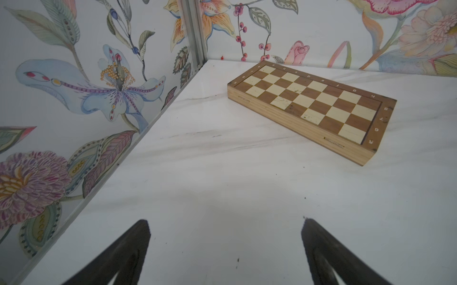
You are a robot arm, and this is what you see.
end effector lateral offset to the chequered board at 341,111 (cm; use signs: + is left) = -16.8
the chequered board at 341,111 forward offset from the fingertips along the approach axis (cm) = 16.2
